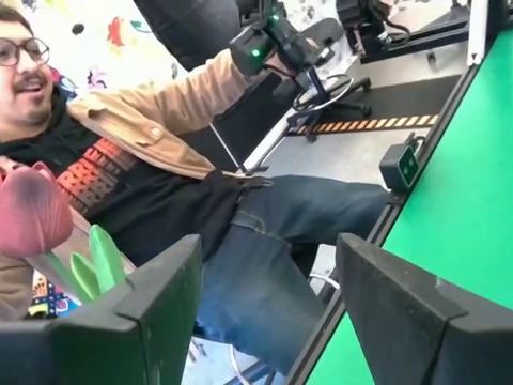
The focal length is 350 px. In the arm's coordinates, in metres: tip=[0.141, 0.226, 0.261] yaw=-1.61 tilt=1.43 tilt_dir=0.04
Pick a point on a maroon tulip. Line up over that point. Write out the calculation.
Maroon tulip: at (30, 225)
Spot straight below the gripper: below the picture
Offset right in the picture ≈ -0.106 m
Offset up in the picture ≈ 0.048 m
Picture right, in the arm's axes = (cos(yaw), sin(yaw)) = (cos(-1.61), sin(-1.61)) = (-0.039, -0.999)
Picture up, in the arm's axes = (-sin(yaw), cos(yaw)) = (0.999, -0.039)
Move = offset right × picture right + offset up × picture up = -0.106 × (-0.039, -0.999) + 0.048 × (0.999, -0.039) = (0.052, 0.104) m
New position = tip + move = (0.141, 0.226) + (0.052, 0.104) = (0.193, 0.330) m
Distance to move = √(0.052² + 0.104²) = 0.116 m
Lined up to begin with (within 0.02 m)? 0.116 ≥ 0.02, so no
